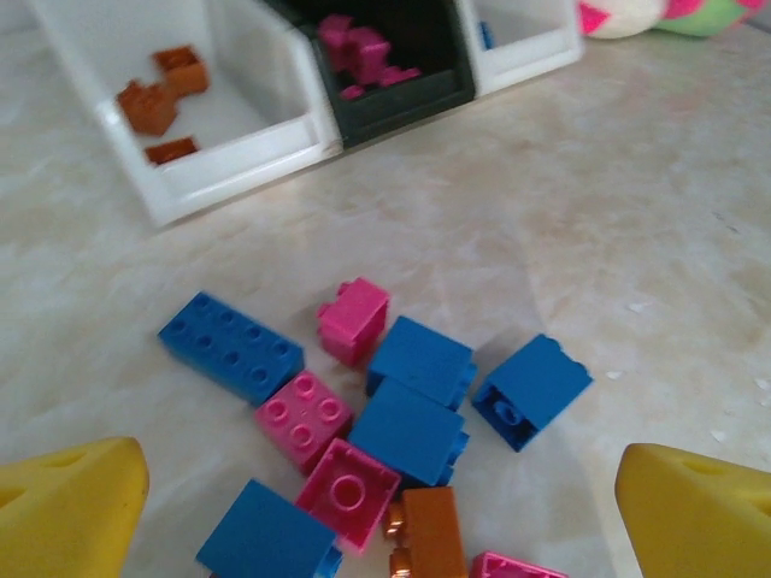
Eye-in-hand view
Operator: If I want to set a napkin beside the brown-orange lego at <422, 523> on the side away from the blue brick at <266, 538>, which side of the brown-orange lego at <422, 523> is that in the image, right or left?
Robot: right
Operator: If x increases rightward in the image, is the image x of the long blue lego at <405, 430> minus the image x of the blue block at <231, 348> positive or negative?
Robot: positive
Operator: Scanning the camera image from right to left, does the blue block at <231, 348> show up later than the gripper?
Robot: yes
